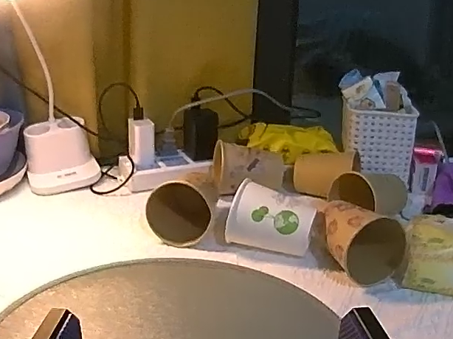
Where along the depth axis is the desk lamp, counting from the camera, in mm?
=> 617 mm
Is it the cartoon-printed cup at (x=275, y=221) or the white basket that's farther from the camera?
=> the white basket
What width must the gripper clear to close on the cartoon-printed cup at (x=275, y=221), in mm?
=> 82 mm
